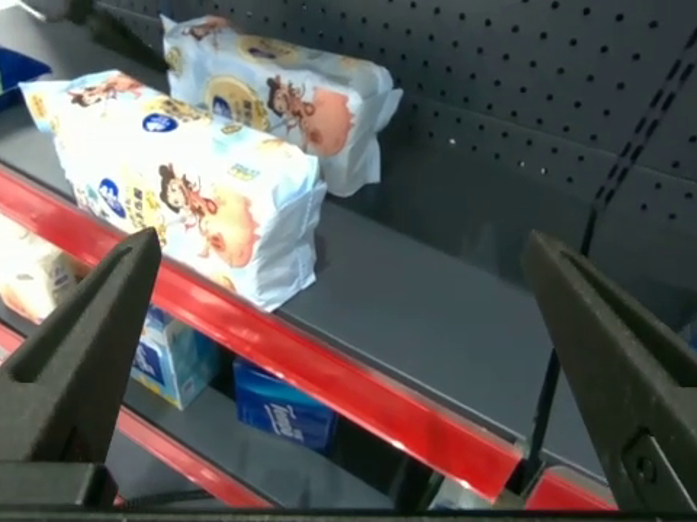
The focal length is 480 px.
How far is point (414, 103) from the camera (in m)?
0.513
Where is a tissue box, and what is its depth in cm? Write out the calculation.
Position in the image: (278, 408)
Edge pixels: (236, 386), (332, 437)
Size in pixels = √((332 - 236)² + (437 - 386)²) = 109 px
Actual size ≈ 14.9 cm
Depth = focal length × actual size / size in pixels = 480 × 14.9 / 109 = 65.6 cm
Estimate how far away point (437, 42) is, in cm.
46.4
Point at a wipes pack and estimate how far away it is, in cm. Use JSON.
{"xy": [310, 94], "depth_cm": 39.1}
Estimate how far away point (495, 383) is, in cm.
31.5
